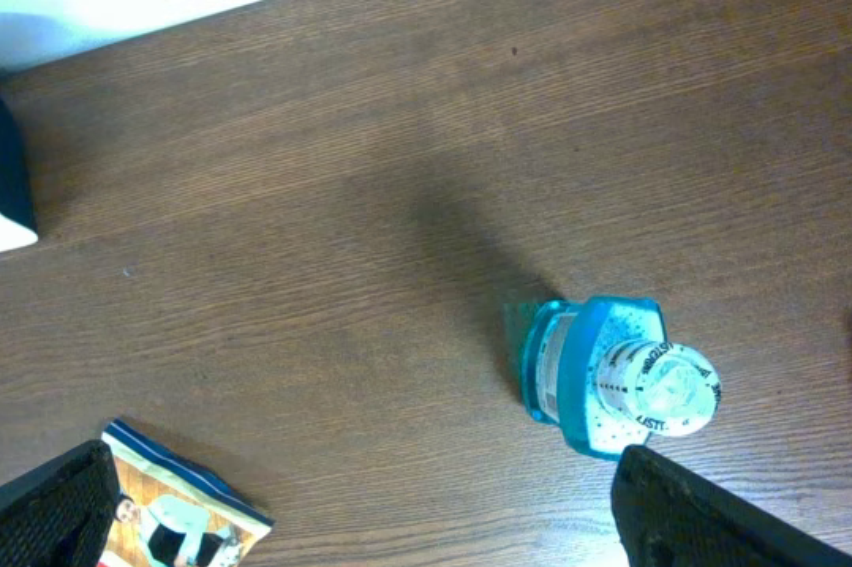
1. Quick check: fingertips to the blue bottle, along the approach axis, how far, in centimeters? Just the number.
8
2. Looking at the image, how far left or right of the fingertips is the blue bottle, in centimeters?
right 9
